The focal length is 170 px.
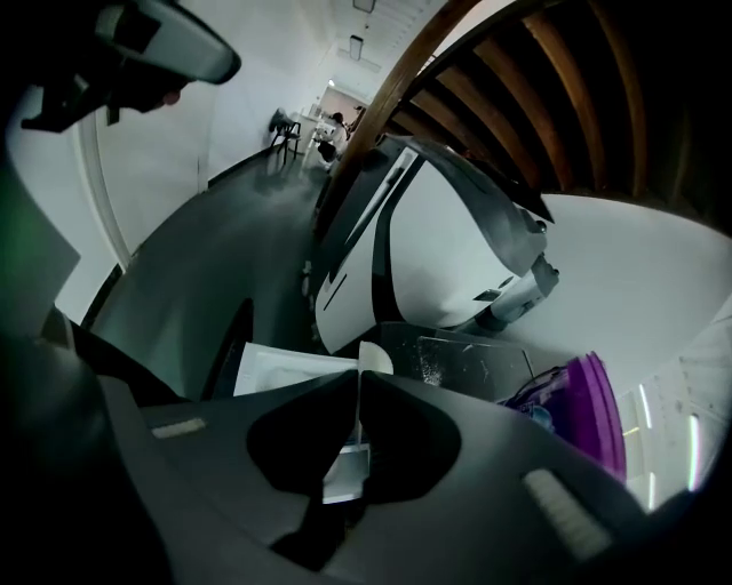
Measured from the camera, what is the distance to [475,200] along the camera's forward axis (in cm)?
28.8

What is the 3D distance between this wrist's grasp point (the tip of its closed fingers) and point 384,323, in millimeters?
104

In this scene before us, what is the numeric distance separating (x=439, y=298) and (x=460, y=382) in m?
0.236

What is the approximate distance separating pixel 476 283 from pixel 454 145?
54.81 inches

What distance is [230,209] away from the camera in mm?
1215

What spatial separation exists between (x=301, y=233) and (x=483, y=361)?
1515 mm

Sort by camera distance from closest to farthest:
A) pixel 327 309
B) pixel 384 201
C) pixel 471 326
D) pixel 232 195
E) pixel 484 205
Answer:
1. pixel 484 205
2. pixel 384 201
3. pixel 327 309
4. pixel 471 326
5. pixel 232 195

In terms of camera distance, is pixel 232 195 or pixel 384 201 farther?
pixel 232 195

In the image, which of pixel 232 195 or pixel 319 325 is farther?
pixel 232 195

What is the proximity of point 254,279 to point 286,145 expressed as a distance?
2708mm

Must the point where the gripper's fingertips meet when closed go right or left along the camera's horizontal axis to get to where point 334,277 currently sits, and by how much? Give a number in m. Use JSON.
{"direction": "left", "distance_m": 0.104}

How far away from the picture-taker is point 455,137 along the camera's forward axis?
0.946 m

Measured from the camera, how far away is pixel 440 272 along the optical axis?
1.233 feet

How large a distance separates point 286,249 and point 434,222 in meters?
1.163

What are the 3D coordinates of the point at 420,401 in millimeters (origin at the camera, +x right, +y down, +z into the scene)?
(24, 49, 63)

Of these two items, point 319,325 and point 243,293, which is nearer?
point 319,325

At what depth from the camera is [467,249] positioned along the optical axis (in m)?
0.323

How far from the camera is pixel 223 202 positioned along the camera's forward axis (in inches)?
48.04

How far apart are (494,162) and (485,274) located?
56.67 inches

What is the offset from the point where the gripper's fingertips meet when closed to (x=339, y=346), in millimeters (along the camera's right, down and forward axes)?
(-84, 182, 545)

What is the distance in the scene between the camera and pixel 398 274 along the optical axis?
442 mm

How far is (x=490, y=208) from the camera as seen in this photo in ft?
0.920

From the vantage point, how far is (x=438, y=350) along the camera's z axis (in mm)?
218

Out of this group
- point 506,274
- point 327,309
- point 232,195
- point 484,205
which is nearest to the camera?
point 484,205

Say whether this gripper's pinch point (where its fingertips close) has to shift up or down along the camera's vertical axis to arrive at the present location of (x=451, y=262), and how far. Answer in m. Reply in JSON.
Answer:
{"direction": "up", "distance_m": 0.107}

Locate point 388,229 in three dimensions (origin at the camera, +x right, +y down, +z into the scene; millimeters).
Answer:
(70, -157, 454)

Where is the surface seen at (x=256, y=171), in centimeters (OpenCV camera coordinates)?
(-133.7, -145.7, 175.3)
